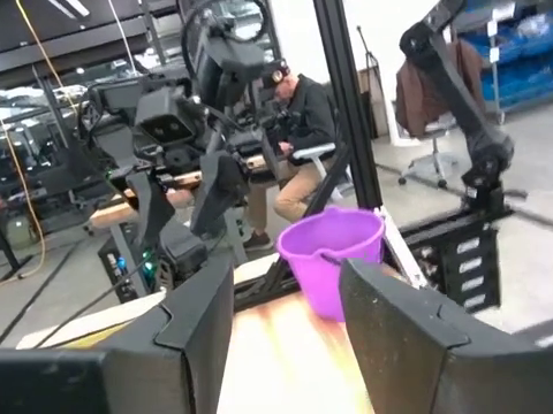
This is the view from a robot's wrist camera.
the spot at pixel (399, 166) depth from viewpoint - 394 cm.
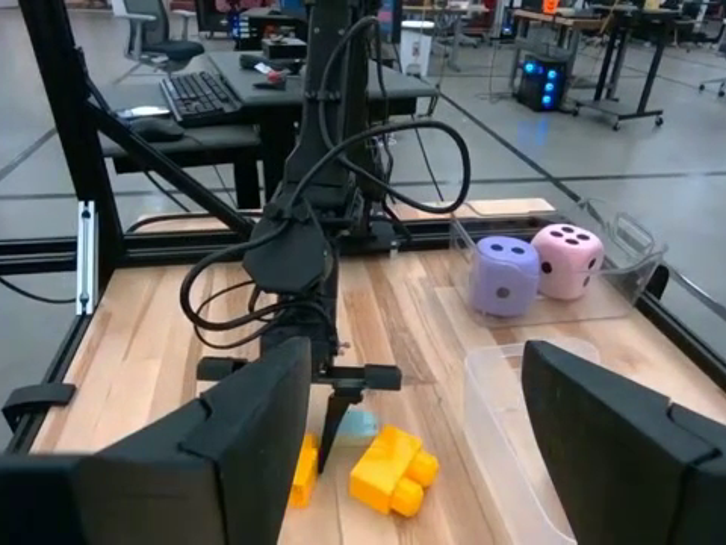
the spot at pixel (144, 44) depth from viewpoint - 389 cm.
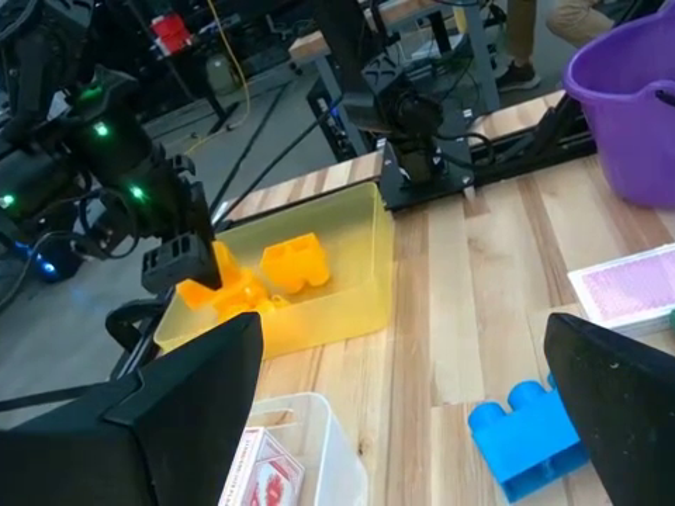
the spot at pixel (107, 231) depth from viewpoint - 42 cm.
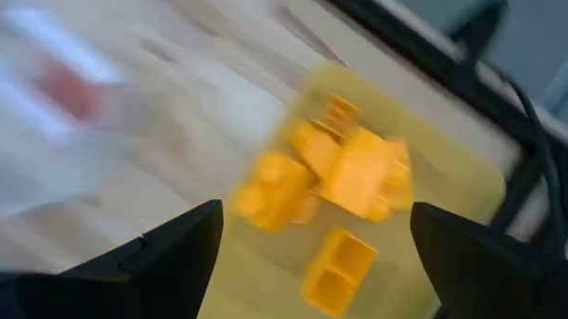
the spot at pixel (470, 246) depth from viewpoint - 8 cm.
